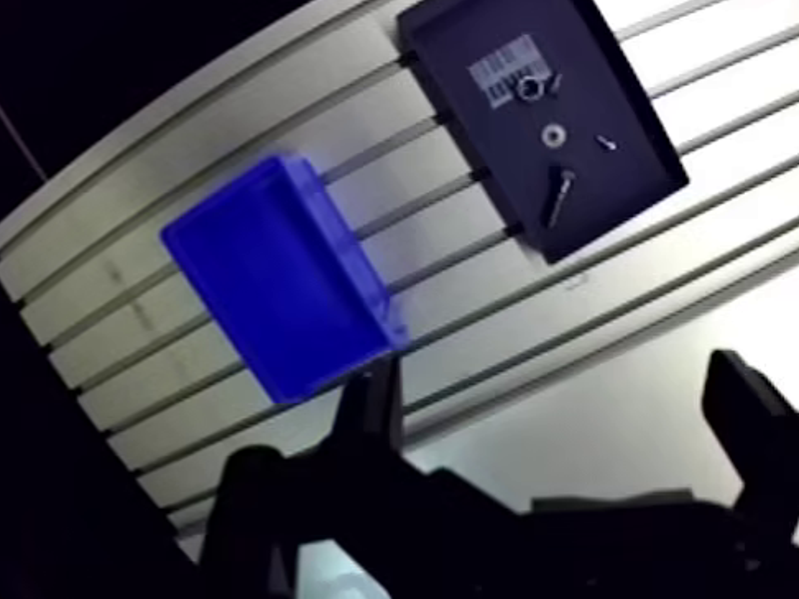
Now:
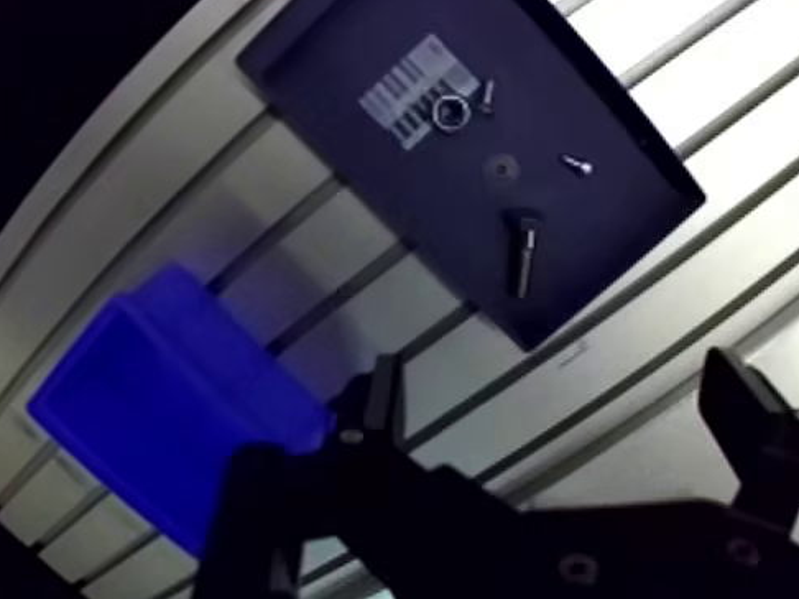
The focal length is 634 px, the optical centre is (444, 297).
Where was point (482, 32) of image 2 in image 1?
[560, 39]
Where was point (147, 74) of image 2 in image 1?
[313, 11]
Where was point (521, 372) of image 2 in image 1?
[536, 289]
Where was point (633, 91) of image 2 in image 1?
[655, 101]
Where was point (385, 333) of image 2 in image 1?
[445, 238]
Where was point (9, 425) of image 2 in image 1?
[97, 269]
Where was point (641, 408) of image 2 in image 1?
[620, 338]
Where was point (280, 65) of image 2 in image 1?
[426, 28]
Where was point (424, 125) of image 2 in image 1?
[509, 94]
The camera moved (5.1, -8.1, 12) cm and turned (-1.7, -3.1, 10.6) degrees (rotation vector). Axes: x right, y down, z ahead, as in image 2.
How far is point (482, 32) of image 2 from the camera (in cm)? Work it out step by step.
Same point in image 1: (560, 39)
Lens distortion: too large to triangulate
Estimated depth ≈ 29.1 cm
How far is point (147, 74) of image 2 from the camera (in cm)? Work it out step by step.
Same point in image 1: (313, 11)
Lens distortion: too large to triangulate
Estimated depth ≈ 29.9 cm
